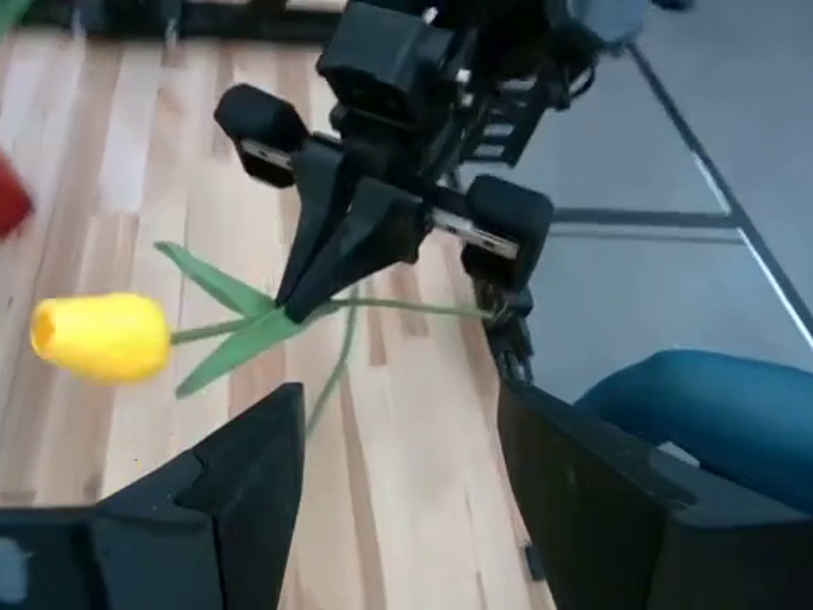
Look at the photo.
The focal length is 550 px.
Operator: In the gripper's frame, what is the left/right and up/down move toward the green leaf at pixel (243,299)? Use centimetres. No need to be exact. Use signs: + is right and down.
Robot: -7, 3
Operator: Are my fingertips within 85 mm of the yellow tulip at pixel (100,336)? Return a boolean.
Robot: false
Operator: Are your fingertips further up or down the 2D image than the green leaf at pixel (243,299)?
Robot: down
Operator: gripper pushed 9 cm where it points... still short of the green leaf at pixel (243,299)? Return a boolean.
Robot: true
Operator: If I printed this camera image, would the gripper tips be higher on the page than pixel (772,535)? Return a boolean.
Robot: true
